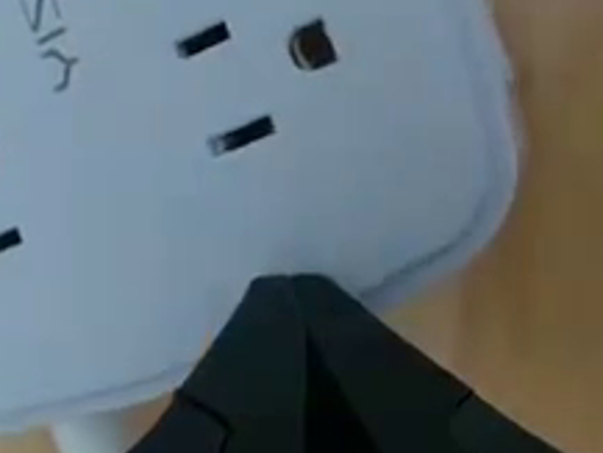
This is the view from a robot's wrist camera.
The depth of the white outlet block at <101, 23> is 11.8 centimeters.
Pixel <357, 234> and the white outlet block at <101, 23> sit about 4.4 centimeters from each other.
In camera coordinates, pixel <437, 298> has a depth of 16.5 centimeters.
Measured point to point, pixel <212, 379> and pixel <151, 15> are 5.8 centimeters apart.
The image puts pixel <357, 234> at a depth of 11.4 centimeters.
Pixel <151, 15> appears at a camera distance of 11.6 centimeters.
